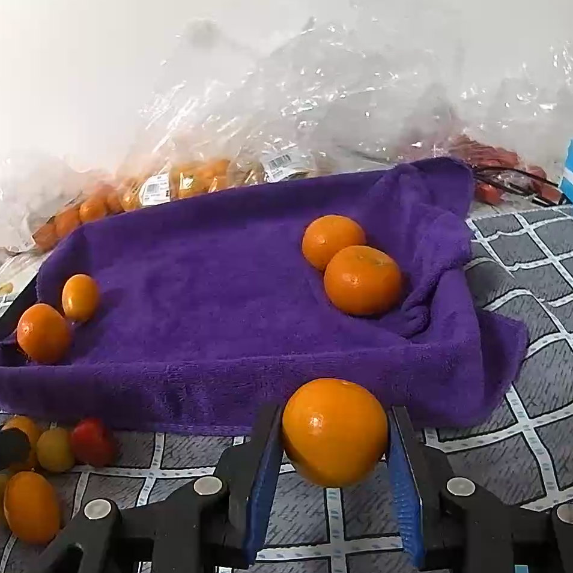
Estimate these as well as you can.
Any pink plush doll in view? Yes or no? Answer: No.
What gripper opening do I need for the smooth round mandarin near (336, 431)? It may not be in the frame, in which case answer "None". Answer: The estimated width of the smooth round mandarin near (336, 431) is 3.1 cm.
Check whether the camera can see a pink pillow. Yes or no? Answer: No.
